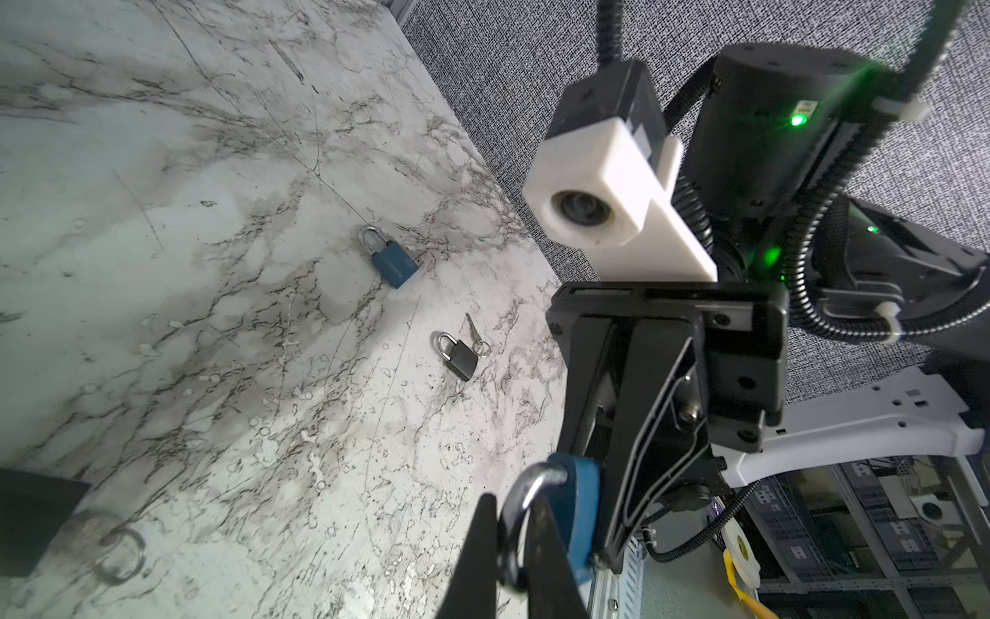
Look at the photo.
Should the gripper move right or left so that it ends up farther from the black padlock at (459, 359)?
right
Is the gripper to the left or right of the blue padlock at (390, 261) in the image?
right
